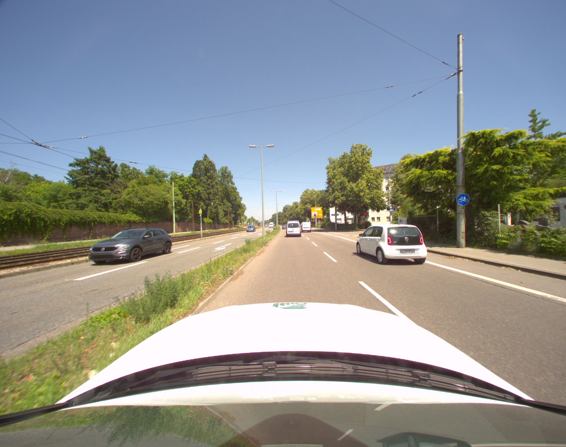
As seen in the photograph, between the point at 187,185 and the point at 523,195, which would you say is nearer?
the point at 523,195

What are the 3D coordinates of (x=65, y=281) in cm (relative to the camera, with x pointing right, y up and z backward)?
(-672, -177, -644)

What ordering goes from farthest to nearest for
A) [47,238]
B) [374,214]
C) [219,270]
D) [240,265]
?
1. [374,214]
2. [47,238]
3. [240,265]
4. [219,270]

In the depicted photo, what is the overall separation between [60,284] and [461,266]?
1241 centimetres

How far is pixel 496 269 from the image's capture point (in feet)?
22.6

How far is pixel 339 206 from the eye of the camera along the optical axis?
39.7 m

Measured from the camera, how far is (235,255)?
29.5 feet

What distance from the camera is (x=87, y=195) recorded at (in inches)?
1625

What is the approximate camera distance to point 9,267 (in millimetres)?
8840

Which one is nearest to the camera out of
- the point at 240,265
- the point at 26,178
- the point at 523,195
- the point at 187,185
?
the point at 240,265

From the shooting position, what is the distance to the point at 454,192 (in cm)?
1241

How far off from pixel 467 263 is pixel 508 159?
5.65 m

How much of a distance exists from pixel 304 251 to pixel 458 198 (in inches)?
326

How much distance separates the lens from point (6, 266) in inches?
380

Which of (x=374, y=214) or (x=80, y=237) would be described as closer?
(x=80, y=237)

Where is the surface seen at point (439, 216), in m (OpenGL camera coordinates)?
(9.73, 0.34, -13.55)

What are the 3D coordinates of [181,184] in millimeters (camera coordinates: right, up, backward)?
(-22845, 7953, -45757)

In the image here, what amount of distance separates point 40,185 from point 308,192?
276 ft

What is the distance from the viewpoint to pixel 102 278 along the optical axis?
644 centimetres

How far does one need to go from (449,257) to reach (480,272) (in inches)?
122

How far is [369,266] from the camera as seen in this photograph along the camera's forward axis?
23.8ft

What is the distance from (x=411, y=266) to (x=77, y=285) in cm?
1007

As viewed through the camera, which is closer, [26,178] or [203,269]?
[203,269]
